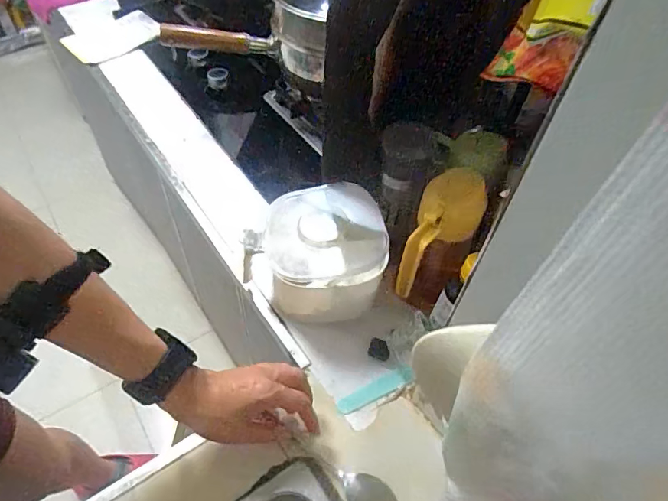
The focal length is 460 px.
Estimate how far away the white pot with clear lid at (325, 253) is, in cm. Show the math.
Edge pixels: (244, 253), (389, 253)
True size: about 17.6 cm
Size in pixels = 389 - 244 = 145 px
Distance from the camera = focal length * true size / size in pixels = 460 * 17.6 / 145 = 55.8 cm
